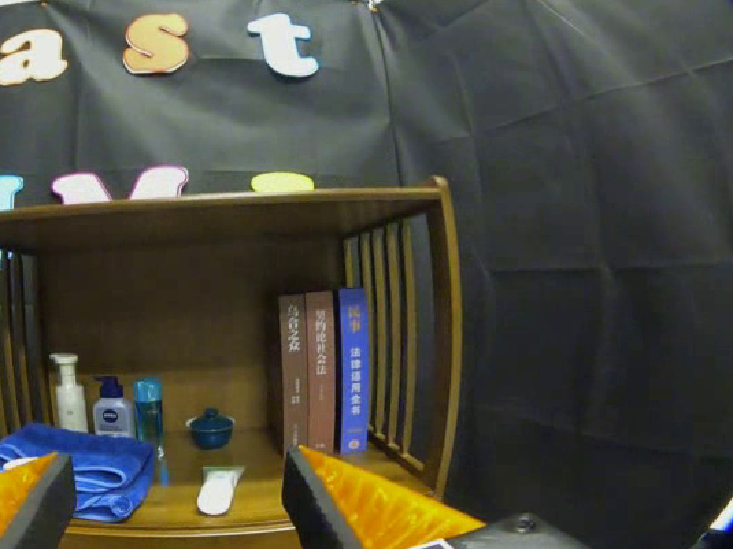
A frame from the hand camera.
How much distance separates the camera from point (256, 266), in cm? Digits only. 75
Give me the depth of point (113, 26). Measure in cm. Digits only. 109
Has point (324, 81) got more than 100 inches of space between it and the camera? No.
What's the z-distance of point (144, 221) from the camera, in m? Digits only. 0.43
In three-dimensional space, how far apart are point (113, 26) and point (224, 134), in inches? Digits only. 24
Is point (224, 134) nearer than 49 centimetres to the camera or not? No.
